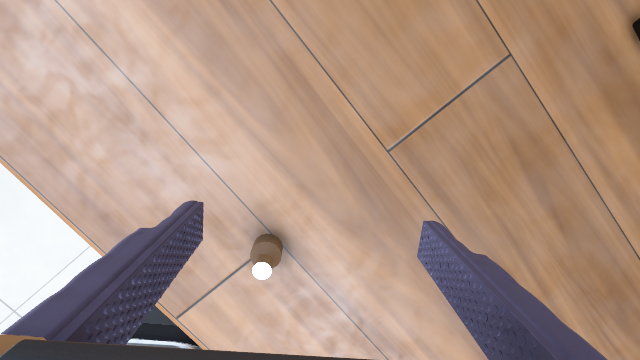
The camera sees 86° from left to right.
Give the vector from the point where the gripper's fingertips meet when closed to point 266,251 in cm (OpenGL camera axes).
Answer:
(-4.2, -3.1, -9.0)

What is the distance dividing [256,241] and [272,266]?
3.5 centimetres

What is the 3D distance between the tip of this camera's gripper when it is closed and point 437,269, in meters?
0.072

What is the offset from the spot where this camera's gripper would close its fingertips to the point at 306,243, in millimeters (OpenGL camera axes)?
(-9, -30, -120)

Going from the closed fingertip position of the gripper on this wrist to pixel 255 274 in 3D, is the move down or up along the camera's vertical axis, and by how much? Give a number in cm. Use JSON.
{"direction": "down", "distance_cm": 4.7}

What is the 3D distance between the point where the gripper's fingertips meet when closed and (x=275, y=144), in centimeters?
11.9

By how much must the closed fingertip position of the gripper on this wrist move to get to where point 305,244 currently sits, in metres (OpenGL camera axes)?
(-0.010, -0.031, -0.120)

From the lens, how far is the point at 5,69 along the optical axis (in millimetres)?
280

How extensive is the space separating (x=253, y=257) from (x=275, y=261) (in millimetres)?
19

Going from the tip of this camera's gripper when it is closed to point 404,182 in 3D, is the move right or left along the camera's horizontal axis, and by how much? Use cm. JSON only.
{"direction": "right", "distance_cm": 8.1}

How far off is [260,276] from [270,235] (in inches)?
1.79

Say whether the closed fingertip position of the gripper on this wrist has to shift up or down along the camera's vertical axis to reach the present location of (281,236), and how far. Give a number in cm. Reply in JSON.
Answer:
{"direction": "down", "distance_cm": 2.3}

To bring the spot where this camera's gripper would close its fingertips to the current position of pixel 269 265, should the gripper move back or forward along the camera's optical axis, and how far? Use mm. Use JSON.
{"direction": "forward", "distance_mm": 74}

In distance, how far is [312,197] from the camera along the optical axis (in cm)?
31.5

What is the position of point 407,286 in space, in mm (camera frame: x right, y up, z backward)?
(86, -105, -340)

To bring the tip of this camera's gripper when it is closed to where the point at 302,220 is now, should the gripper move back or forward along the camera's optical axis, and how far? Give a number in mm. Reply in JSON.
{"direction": "forward", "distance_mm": 114}

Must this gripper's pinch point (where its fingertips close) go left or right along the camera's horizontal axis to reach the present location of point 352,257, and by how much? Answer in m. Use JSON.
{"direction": "right", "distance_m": 0.035}

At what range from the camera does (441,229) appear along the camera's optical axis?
192 mm

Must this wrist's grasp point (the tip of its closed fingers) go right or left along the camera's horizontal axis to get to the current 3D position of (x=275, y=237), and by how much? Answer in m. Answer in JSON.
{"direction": "left", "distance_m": 0.037}

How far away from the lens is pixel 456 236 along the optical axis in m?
0.330
